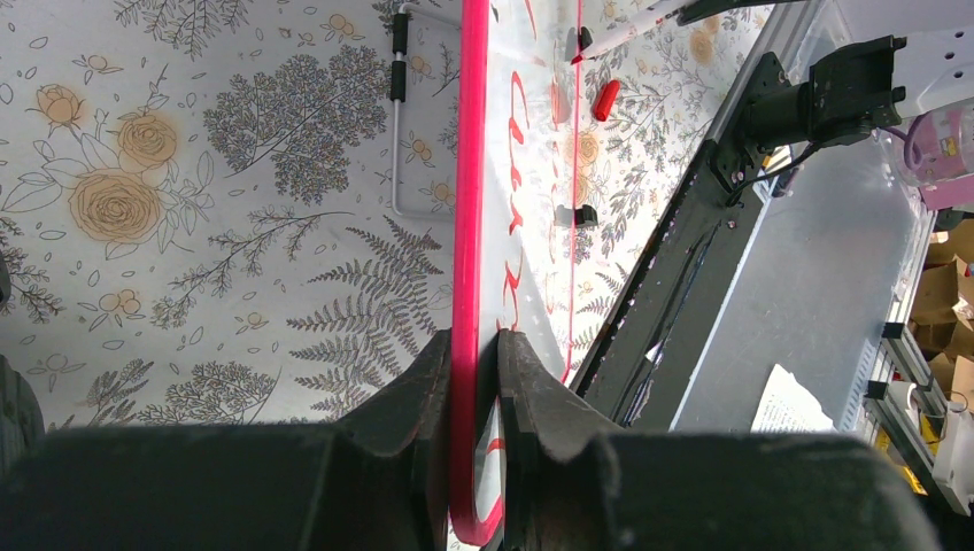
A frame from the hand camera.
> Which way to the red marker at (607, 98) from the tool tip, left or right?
Right, judging by the image.
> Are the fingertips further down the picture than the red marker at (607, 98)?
Yes.
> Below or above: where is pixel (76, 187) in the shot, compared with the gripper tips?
In the shot, pixel (76, 187) is above the gripper tips.
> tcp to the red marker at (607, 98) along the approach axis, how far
About 0.340 meters, forward only.
